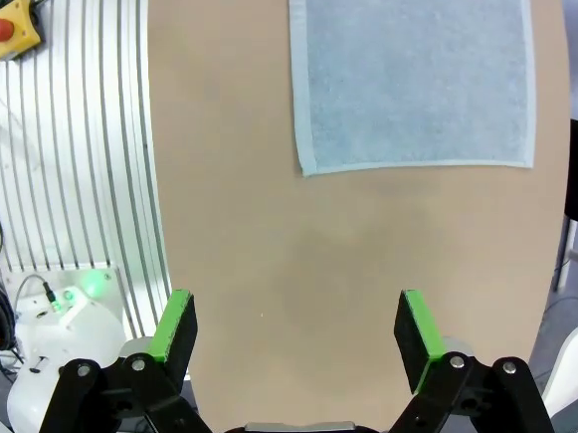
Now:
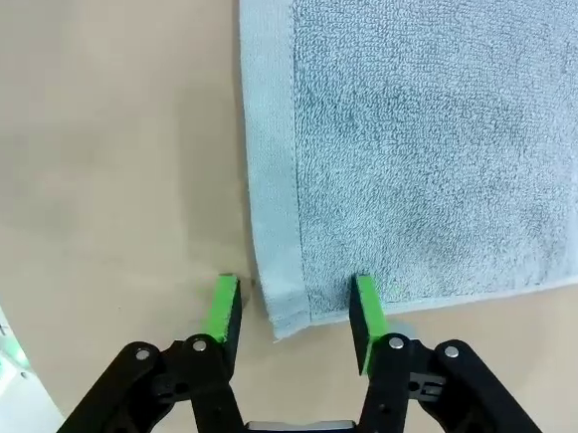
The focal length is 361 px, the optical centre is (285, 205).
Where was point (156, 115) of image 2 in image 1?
[261, 85]
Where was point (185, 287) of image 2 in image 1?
[266, 154]
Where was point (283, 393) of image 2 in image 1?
[306, 219]
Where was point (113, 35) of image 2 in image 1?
[246, 56]
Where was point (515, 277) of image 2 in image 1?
[407, 156]
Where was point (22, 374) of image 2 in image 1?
[92, 303]
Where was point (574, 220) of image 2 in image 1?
[433, 130]
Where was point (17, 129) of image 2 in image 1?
[197, 87]
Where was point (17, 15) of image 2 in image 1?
[200, 41]
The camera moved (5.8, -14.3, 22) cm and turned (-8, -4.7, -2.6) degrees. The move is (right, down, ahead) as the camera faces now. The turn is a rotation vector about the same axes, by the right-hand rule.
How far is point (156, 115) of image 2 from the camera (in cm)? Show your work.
Same point in image 1: (261, 85)
Lens distortion: too large to triangulate
Estimated depth ≈ 12.5 cm
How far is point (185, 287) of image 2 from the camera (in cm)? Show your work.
Same point in image 1: (266, 154)
Lens distortion: small
Without the rotation = (266, 154) rotated by (8, 4.7, 2.6) degrees = (299, 101)
Parallax in y = 101 - 287 = -186 px
Pixels from centre = 101 - 205 = -104 px
Depth = (focal length · move down - pixels from centre · move ahead) / parallax = (361 · (-14.3) - (-104) · 22) / (-186) = (-5162.3 - (-2288)) / (-186) = -2874.3 / (-186) = 15.5 cm
